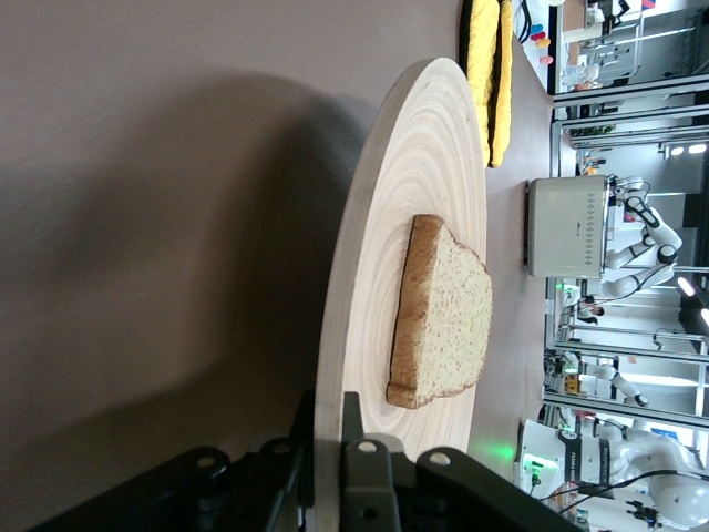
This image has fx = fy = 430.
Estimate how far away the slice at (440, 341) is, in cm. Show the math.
Actual span: about 10.3 cm
Edges: (433, 399), (454, 239)
Apparent span = sqrt((454 - 433)^2 + (399 - 239)^2) = 161 px
Distance from the camera = focal length * actual span / apparent span = 430 * 10.3 / 161 = 27.5 cm
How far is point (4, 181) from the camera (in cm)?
11.4
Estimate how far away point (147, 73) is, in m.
0.150
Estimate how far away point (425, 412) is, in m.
0.299
